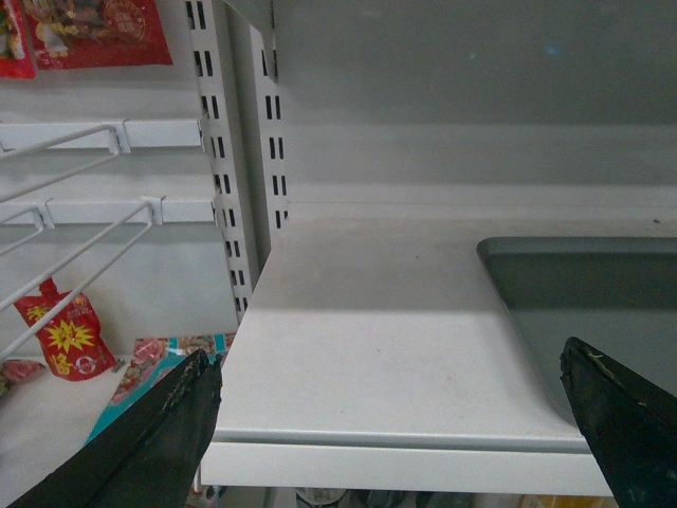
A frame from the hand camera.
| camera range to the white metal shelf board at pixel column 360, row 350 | 33.9 centimetres |
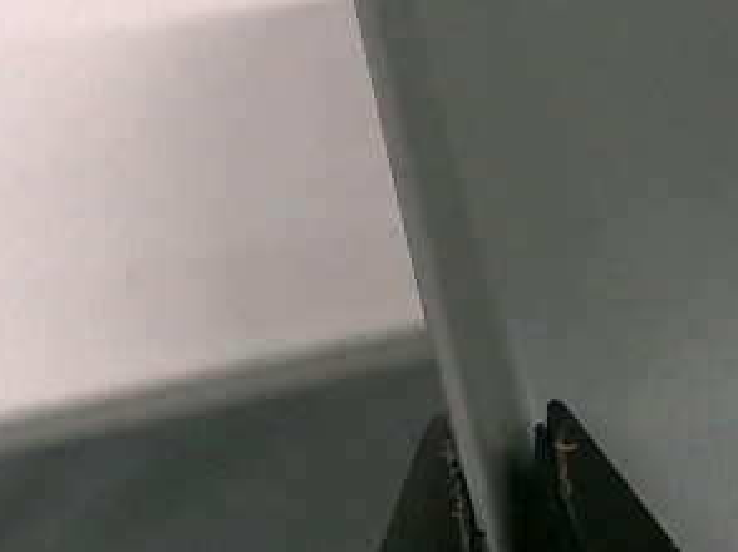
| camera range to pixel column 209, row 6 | 24.1 centimetres |
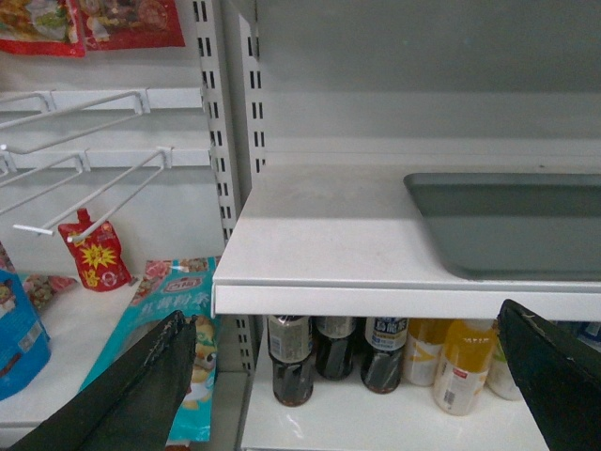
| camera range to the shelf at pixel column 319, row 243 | 43.5 centimetres |
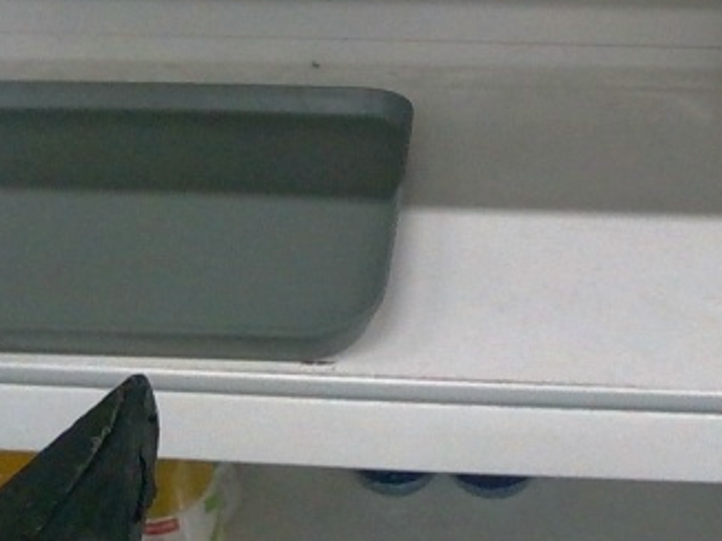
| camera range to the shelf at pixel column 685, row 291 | 39.0 centimetres |
